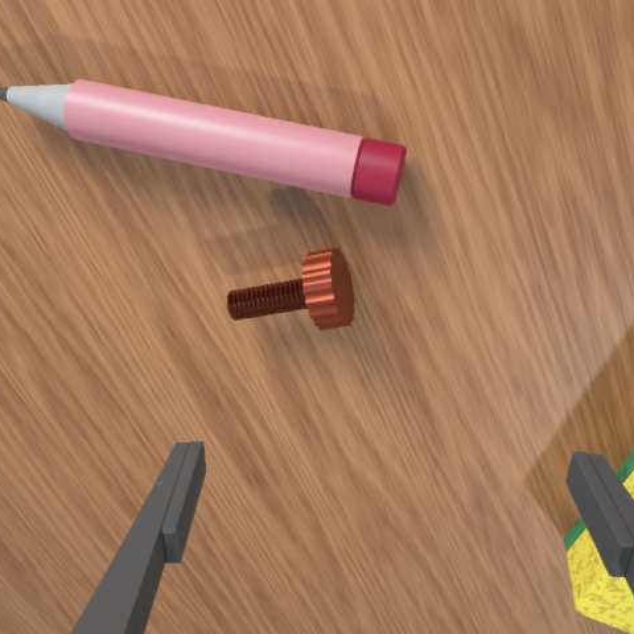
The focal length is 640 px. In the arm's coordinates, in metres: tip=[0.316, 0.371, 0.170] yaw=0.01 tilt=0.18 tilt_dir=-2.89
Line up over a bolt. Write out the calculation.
Bolt: at (318, 293)
Where the gripper would land: (422, 247)
Error right in the picture ≈ -0.027 m
Error up in the picture ≈ -0.008 m
Picture right, in the arm's axes = (cos(yaw), sin(yaw)) = (cos(0.01), sin(0.01)) = (1.000, 0.010)
Picture up, in the arm's axes = (-sin(yaw), cos(yaw)) = (-0.010, 1.000)
Move = error right × picture right + error up × picture up = -0.027 × (1.000, 0.010) + (-0.008) × (-0.010, 1.000) = (-0.027, -0.008) m
New position = tip + move = (0.316, 0.371) + (-0.027, -0.008) = (0.289, 0.363) m
Length of the move = √((-0.027)² + (-0.008)²) = 0.028 m
Lined up to begin with (within 0.02 m)? 0.028 ≥ 0.02, so no
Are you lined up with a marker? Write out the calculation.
Marker: at (218, 138)
Where the gripper would land: (422, 247)
Error right in the picture ≈ -0.057 m
Error up in the picture ≈ 0.034 m
Picture right, in the arm's axes = (cos(yaw), sin(yaw)) = (cos(0.01), sin(0.01)) = (1.000, 0.010)
Picture up, in the arm's axes = (-sin(yaw), cos(yaw)) = (-0.010, 1.000)
Move = error right × picture right + error up × picture up = -0.057 × (1.000, 0.010) + 0.034 × (-0.010, 1.000) = (-0.057, 0.033) m
New position = tip + move = (0.316, 0.371) + (-0.057, 0.033) = (0.259, 0.404) m
Length of the move = √((-0.057)² + 0.033²) = 0.066 m
Lined up (within 0.02 m)? 0.066 ≥ 0.02, so no
